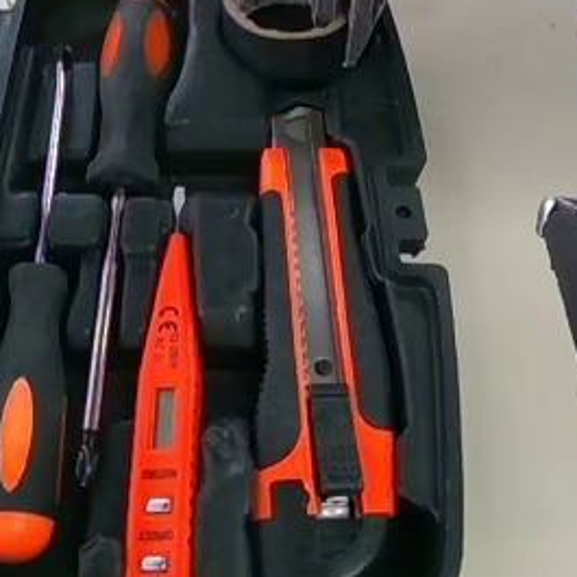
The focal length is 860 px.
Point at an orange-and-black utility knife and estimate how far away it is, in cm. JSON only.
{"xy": [327, 477], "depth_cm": 20.6}
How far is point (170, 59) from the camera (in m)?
0.295
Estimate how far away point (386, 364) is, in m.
0.225
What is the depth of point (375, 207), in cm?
25.4
